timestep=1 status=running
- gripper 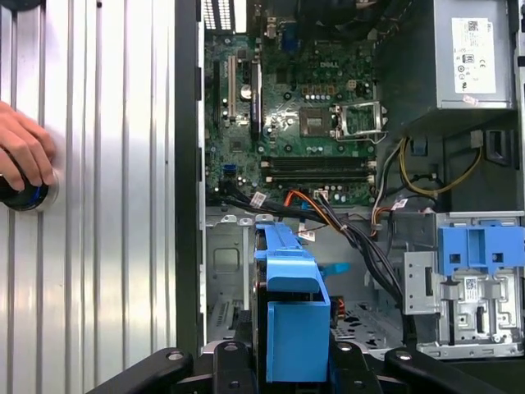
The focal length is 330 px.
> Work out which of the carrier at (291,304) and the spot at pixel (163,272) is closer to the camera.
the carrier at (291,304)
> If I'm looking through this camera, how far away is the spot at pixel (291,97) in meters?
0.462 m
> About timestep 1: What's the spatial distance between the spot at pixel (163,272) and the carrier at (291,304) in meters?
0.395 m
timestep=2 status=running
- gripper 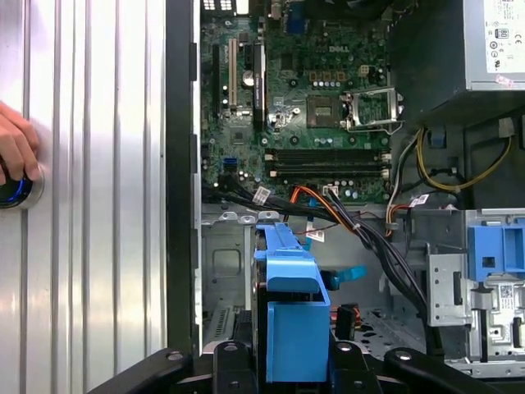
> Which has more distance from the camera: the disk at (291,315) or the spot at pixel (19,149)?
the spot at pixel (19,149)
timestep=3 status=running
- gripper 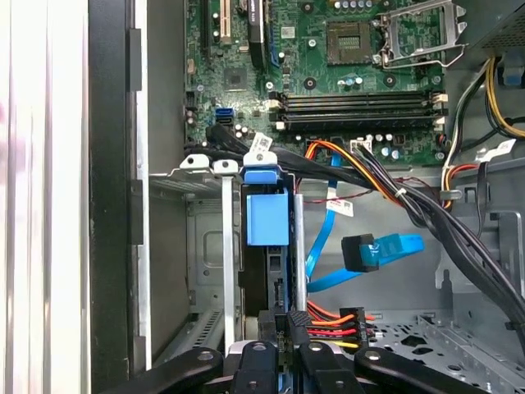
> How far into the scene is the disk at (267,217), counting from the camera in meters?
0.166 m
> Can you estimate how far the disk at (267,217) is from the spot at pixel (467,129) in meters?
0.253 m
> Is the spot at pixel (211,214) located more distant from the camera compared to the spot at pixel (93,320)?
yes
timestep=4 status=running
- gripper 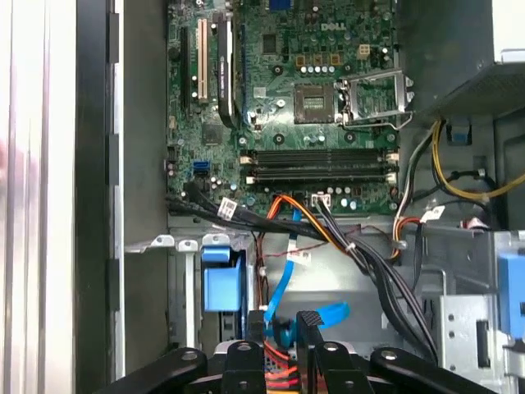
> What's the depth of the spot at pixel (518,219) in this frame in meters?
0.309 m
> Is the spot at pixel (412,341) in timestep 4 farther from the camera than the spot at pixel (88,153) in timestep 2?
no
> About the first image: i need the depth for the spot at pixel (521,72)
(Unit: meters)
0.319 m
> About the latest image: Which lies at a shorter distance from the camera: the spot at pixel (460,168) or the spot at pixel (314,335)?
the spot at pixel (314,335)
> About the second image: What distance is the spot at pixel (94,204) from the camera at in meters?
0.428 m
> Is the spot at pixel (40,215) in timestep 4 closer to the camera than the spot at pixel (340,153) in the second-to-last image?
no
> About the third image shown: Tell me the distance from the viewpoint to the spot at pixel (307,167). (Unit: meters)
0.243 m
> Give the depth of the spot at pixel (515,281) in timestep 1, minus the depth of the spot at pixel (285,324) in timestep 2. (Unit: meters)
0.211 m
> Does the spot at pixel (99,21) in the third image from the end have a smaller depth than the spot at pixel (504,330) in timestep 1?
no
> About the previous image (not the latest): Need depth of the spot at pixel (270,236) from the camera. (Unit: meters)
0.166 m
